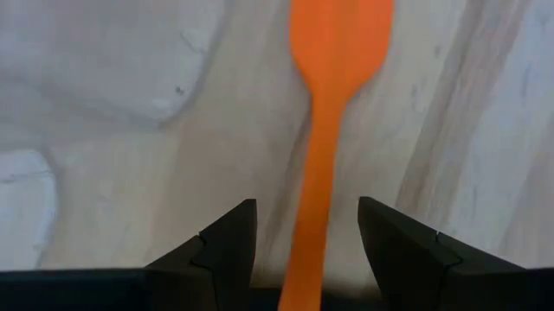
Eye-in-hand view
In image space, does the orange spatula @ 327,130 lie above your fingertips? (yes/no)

yes

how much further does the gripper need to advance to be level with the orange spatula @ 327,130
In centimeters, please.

roughly 0.8 centimeters

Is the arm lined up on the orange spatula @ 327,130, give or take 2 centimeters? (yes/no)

no

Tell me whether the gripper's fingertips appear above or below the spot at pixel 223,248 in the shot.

above

